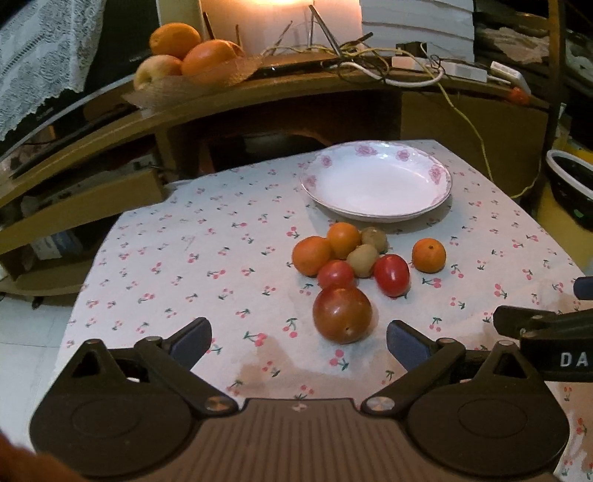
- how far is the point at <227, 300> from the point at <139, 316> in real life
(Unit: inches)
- 3.7 inches
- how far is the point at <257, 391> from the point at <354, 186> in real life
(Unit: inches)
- 10.3 inches
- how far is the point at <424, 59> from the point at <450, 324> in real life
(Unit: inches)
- 22.3 inches
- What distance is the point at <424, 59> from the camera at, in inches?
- 17.4 inches
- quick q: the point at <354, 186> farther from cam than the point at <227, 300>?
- yes
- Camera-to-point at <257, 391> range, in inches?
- 6.9 inches
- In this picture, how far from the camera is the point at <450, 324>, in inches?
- 7.5 inches
